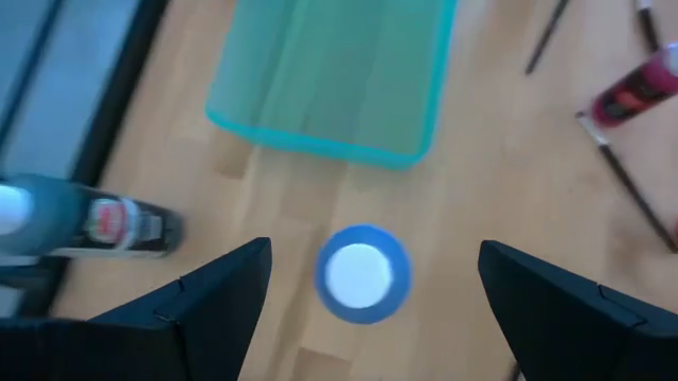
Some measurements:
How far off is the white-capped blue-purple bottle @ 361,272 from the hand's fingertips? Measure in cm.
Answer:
about 4.0 cm
